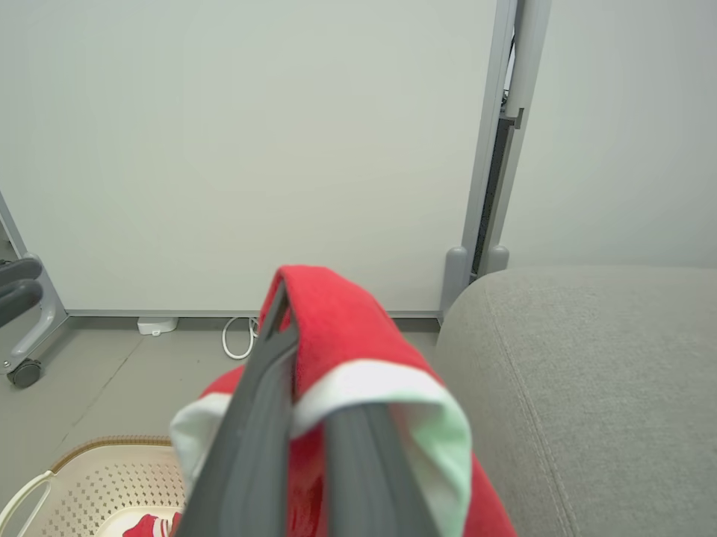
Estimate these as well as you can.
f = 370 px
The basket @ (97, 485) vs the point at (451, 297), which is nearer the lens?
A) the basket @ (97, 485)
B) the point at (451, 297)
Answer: A
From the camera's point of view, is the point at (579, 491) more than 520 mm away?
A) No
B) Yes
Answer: A
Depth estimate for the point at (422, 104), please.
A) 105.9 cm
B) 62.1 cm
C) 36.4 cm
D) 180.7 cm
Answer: B
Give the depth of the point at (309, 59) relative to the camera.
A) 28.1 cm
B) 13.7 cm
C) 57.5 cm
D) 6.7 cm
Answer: C
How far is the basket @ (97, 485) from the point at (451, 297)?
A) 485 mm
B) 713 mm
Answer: B
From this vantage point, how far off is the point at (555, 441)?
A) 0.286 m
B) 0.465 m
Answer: A
